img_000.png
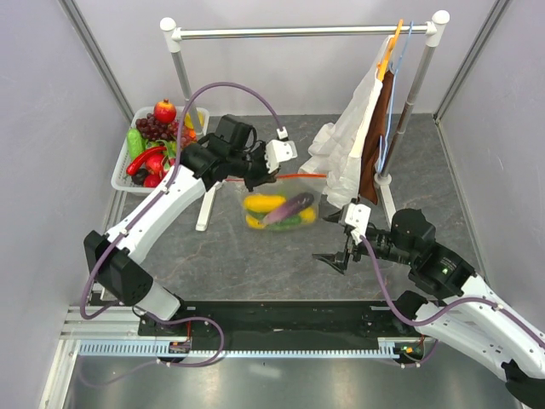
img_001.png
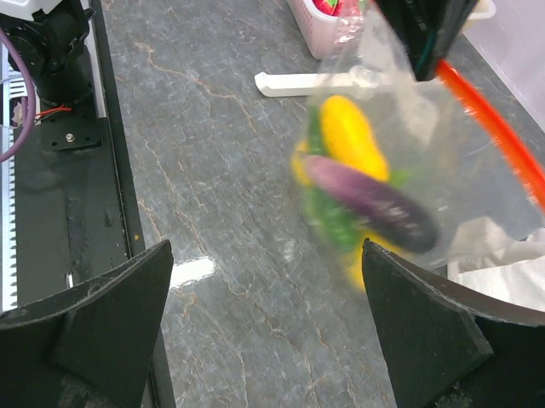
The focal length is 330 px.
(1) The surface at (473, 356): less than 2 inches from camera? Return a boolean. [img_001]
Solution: false
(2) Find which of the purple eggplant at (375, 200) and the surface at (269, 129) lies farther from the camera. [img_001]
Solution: surface at (269, 129)
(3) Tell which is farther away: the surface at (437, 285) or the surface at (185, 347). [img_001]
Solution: surface at (185, 347)
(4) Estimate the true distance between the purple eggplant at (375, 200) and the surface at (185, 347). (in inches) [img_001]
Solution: 9.8
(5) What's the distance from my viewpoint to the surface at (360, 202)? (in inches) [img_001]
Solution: 12.1
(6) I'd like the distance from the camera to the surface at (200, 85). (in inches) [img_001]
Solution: 20.7
